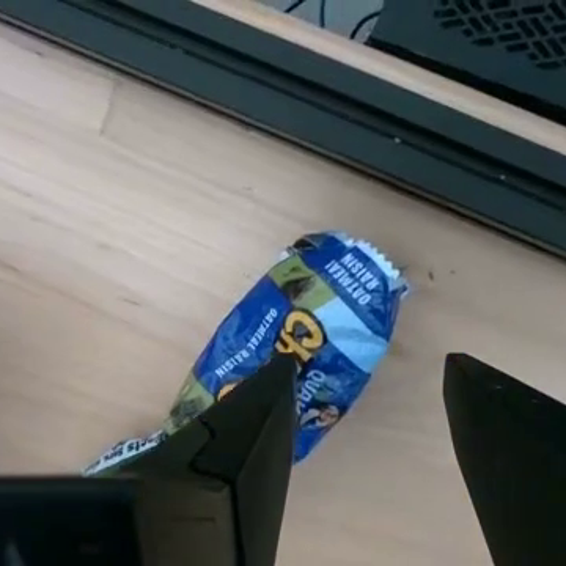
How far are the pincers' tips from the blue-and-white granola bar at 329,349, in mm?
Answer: The gap is 11 millimeters.
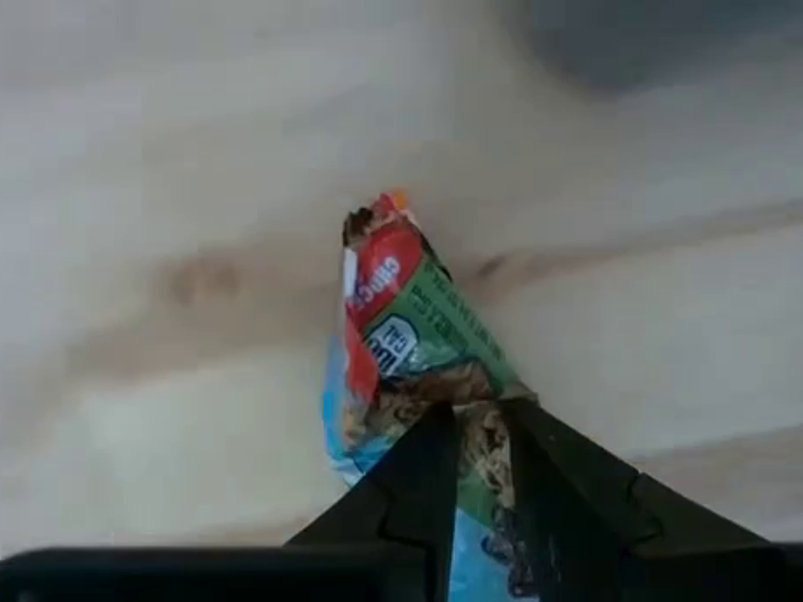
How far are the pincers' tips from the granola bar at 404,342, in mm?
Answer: The gap is 23 millimeters.
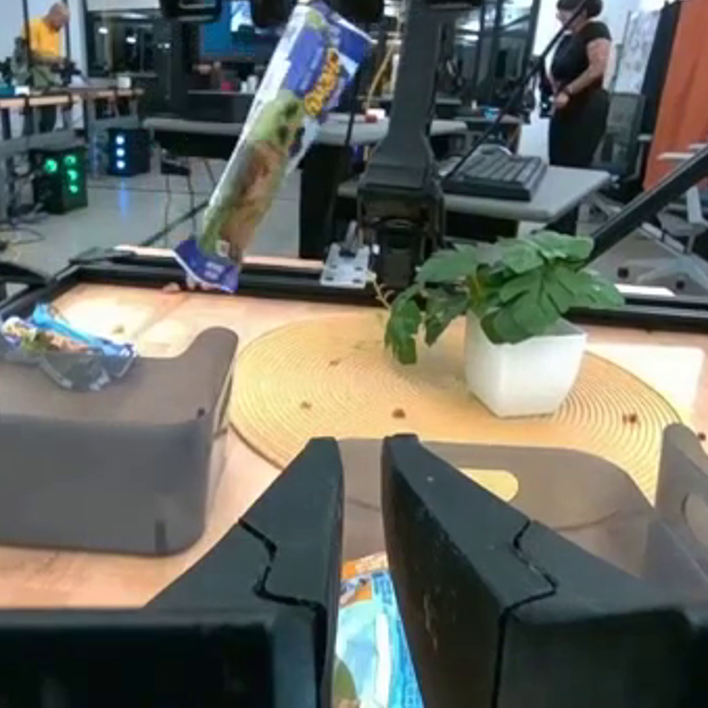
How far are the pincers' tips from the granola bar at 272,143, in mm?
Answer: The gap is 227 millimeters.
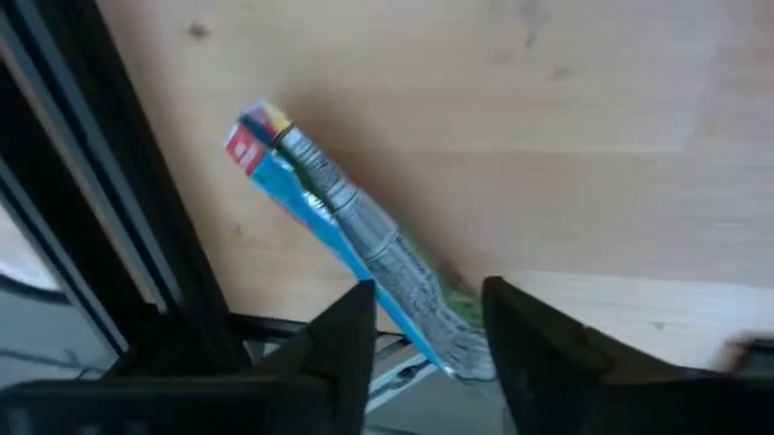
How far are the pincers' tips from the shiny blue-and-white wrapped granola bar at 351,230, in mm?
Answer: The gap is 37 millimeters.
